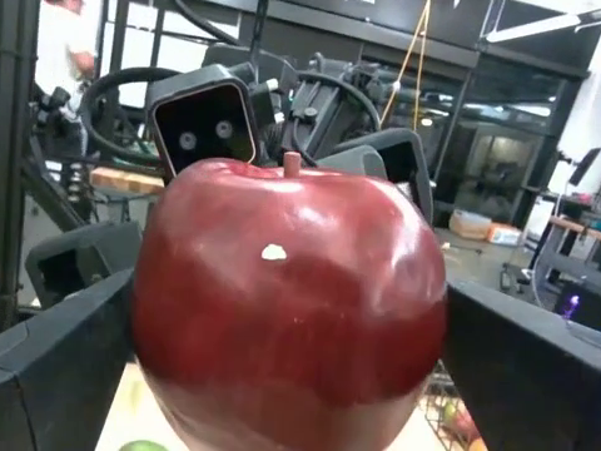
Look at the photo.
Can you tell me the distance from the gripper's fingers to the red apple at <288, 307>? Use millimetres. 33 millimeters
